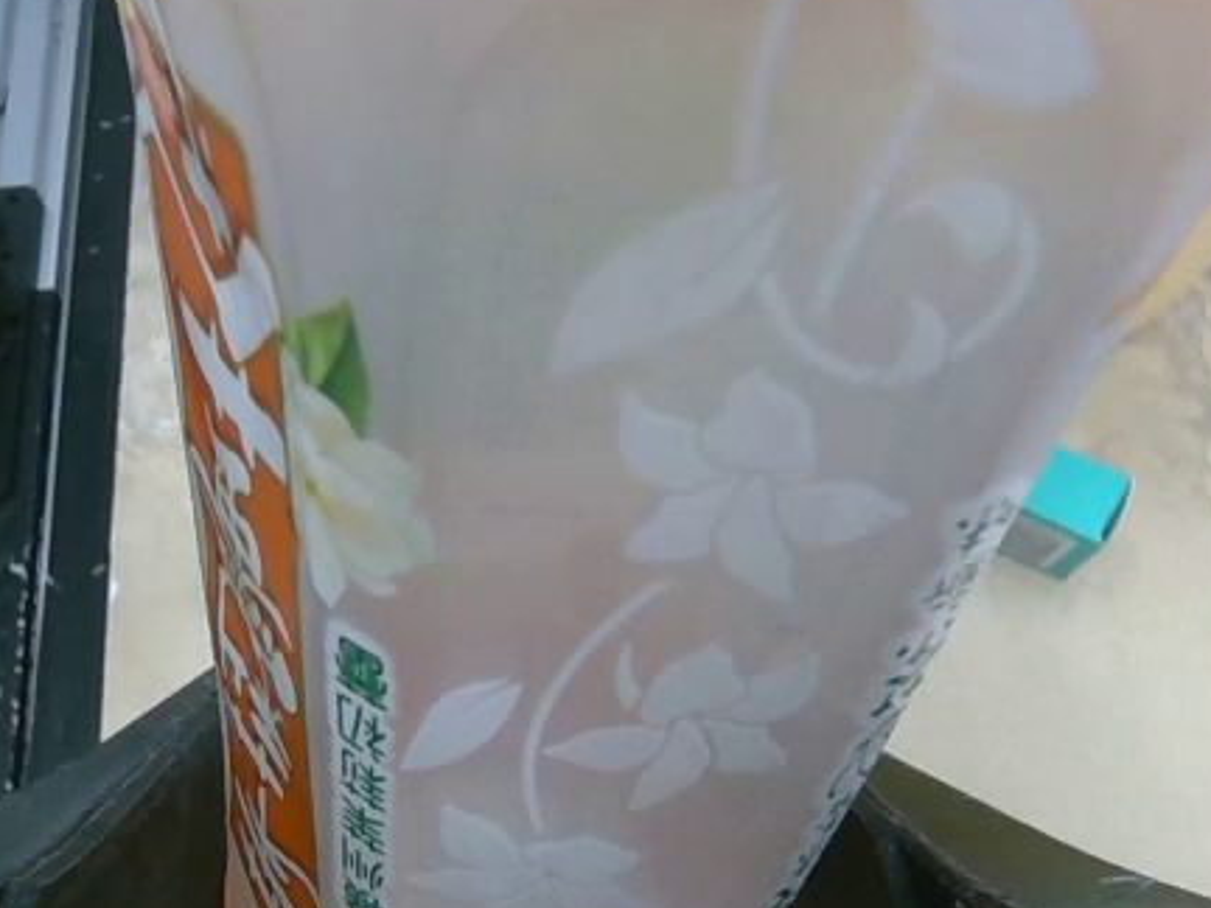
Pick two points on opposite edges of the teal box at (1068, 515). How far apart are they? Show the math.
Actual size ≈ 5.7 cm
Edges: (1039, 569), (1098, 464)
Apparent size = √((1098 − 1039)² + (569 − 464)²) = 120 px
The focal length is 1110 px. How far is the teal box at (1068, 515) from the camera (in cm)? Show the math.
Distance from the camera = focal length × actual size ÷ apparent size = 1110 × 5.7 ÷ 120 = 52.7 cm
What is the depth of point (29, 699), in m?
0.541
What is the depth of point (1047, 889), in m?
0.074
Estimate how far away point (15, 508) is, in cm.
57.4
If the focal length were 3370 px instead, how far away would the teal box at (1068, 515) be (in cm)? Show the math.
Distance from the camera = focal length × actual size ÷ apparent size = 3370 × 5.7 ÷ 120 = 160.1 cm
